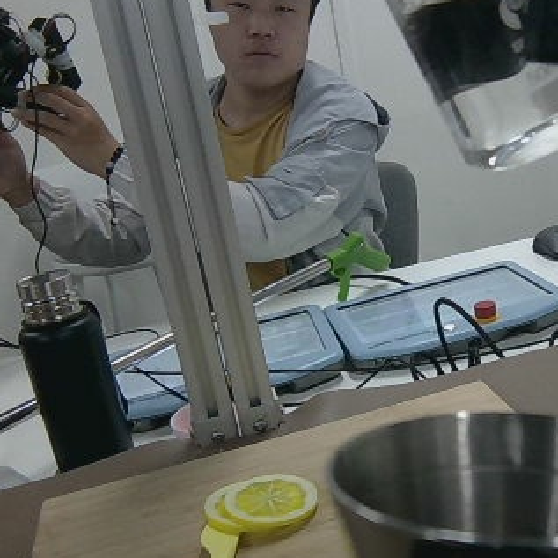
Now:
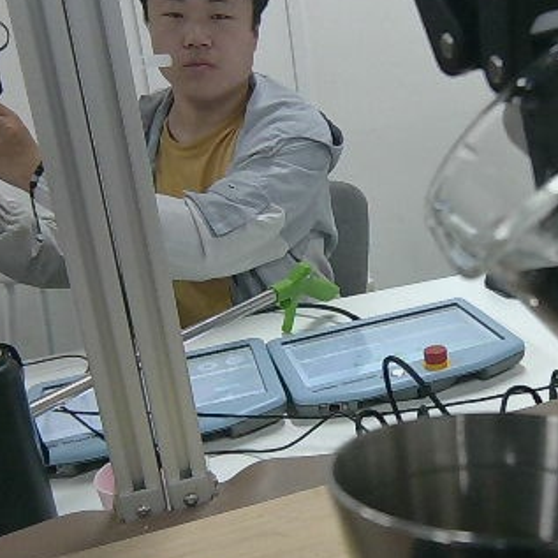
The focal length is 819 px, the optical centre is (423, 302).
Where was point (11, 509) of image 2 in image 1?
[97, 447]
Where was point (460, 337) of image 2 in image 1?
[509, 294]
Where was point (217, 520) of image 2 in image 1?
[285, 439]
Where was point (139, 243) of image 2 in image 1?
[205, 185]
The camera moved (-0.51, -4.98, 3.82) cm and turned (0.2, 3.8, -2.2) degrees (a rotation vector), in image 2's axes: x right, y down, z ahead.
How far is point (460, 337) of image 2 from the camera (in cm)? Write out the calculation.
In image 1: (509, 294)
Lens distortion: small
Without the rotation = (509, 294) rotated by (-0.2, -3.8, 2.2) degrees = (455, 299)
Parallax in y = 299 - 337 = -38 px
Pixels from centre = 299 - 302 = -3 px
Depth = (focal length * move down - pixels from centre * move ahead) / parallax = (819 * (-4.98) - (-3) * 3.82) / (-38) = (-4078.62 - (-11.46)) / (-38) = -4067.16 / (-38) = 107.0 cm
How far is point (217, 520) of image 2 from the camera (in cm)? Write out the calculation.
In image 1: (285, 439)
Lens distortion: small
Without the rotation = (285, 439) rotated by (-0.2, -3.8, 2.2) degrees = (223, 437)
Parallax in y = 437 - 520 = -83 px
Pixels from centre = 437 - 302 = 135 px
Depth = (focal length * move down - pixels from centre * move ahead) / parallax = (819 * (-4.98) - 135 * 3.82) / (-83) = (-4078.62 - 515.7) / (-83) = -4594.32 / (-83) = 55.4 cm
